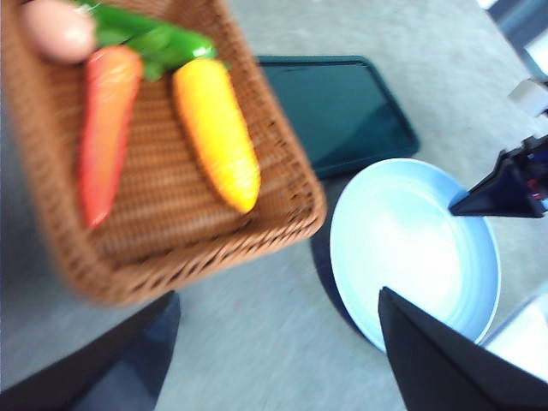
tip-to-tray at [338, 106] offset - 73 mm right; 16 mm up; 404 mm forward
fingertips to the pinkish fruit along approach axis - 219 mm
wrist image vertical delta from the tool axis to the pinkish fruit - 93 mm up
Cam view up-or-down from the gripper axis for the long orange-red vegetable - Up
range to the corn - 320 mm
TCP to the basket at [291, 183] along tool axis - 213 mm
TCP to the long orange-red vegetable along tool axis - 182 mm
the corn in-plane gripper correction - 52 mm left; 15 mm up
